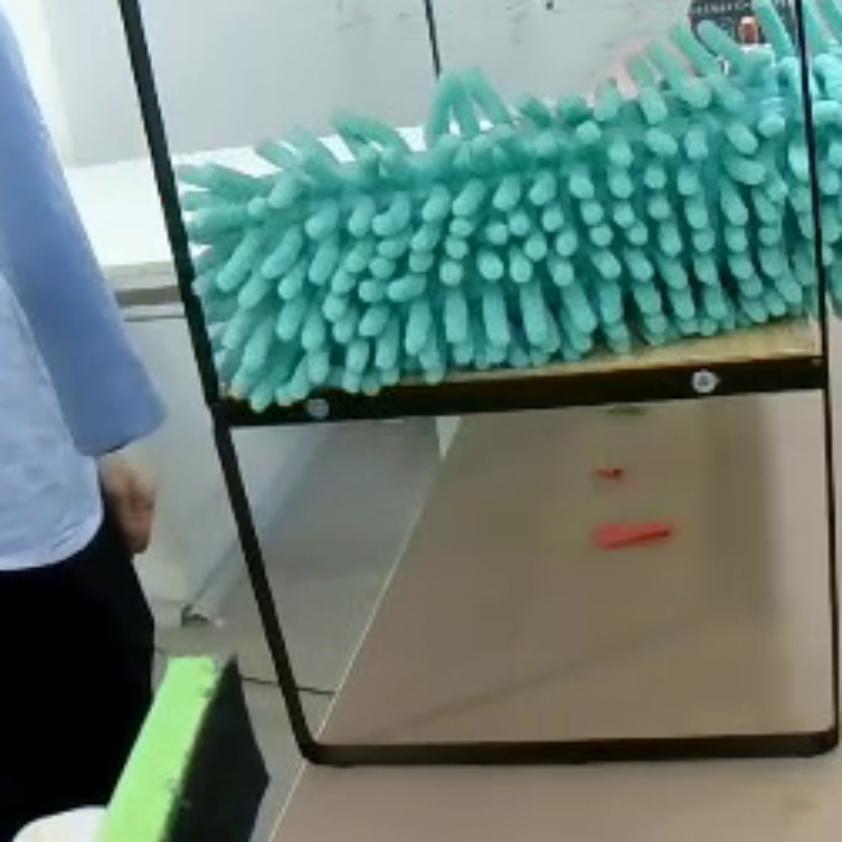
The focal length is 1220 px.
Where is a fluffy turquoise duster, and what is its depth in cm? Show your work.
Position in the image: (535, 233)
Endpoints: (593, 99), (646, 345)
Apparent size = √((646 - 593)² + (345 - 99)²) = 252 px
Real size ≈ 8.1 cm
Depth = focal length × real size / apparent size = 1220 × 8.1 / 252 = 39.2 cm
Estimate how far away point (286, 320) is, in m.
0.398
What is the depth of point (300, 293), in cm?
39.8
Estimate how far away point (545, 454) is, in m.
0.694
